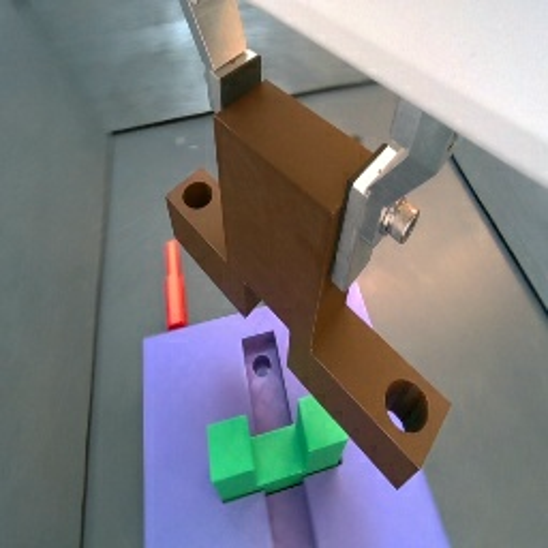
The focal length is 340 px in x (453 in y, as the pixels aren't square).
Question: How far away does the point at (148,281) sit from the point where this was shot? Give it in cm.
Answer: approximately 44.0 cm

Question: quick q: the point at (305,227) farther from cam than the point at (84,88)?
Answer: no

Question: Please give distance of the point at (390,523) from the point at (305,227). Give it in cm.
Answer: approximately 22.4 cm

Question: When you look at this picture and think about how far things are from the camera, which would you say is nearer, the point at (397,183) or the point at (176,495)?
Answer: the point at (397,183)

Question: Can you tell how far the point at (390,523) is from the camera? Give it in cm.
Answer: approximately 26.2 cm

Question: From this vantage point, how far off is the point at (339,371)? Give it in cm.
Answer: approximately 17.2 cm

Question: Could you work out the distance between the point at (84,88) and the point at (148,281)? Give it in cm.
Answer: approximately 31.0 cm

